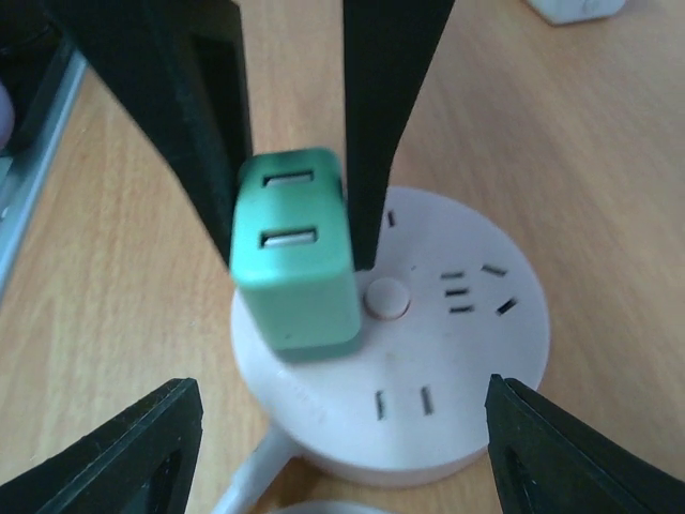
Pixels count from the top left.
### If a tool sweeps the socket leftward in the camera image, does the socket get closer to the plug?
Options: no | yes
yes

### Scanning this photo from top to bottom, which of the socket or the plug do you reach last?
Options: the plug | the socket
the socket

### Which direction, as seen by the camera, would carry the plug toward the socket rather than away from it: left or right?
Options: right | left
right

